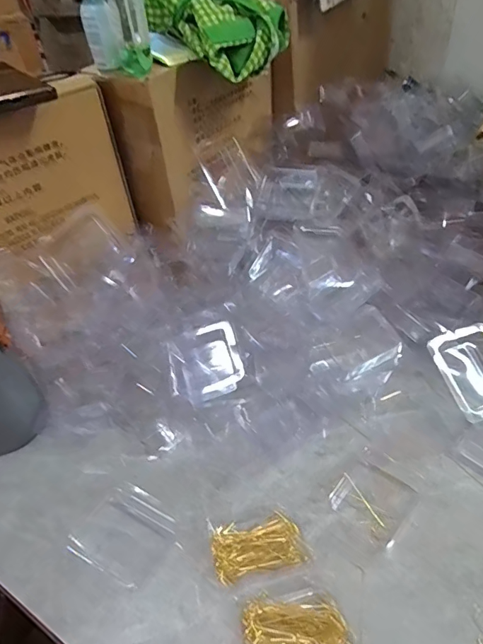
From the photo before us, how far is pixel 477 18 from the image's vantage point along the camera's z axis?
806 millimetres

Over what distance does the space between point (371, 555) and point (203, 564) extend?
0.14 metres

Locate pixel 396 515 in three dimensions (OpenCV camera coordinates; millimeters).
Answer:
(132, 166, 376)

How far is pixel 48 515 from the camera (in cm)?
42.6

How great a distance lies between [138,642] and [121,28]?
603 millimetres

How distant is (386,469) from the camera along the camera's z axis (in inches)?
16.23

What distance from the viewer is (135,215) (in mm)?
620

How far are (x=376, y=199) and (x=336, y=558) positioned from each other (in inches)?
19.96

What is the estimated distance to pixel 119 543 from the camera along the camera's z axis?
388 millimetres

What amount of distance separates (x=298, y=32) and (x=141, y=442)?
0.62m

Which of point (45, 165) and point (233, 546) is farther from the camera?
point (45, 165)

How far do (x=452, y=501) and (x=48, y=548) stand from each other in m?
0.36

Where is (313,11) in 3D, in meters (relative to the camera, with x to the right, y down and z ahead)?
(0.109, -0.463, 0.703)

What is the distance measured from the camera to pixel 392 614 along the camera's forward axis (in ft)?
1.06

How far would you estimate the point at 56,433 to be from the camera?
1.592 feet

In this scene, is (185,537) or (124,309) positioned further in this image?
(124,309)

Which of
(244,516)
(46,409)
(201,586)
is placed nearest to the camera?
(201,586)

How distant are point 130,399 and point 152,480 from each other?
0.318 feet

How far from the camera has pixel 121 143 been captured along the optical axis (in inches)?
22.44

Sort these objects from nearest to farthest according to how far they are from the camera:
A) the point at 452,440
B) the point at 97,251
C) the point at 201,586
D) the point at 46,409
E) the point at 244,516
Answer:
the point at 201,586
the point at 244,516
the point at 452,440
the point at 46,409
the point at 97,251

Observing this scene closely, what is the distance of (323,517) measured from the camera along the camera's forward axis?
38.4 cm

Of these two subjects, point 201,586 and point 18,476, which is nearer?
point 201,586

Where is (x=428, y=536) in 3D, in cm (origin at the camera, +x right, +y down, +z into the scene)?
(15.3, 17.6, 36.0)
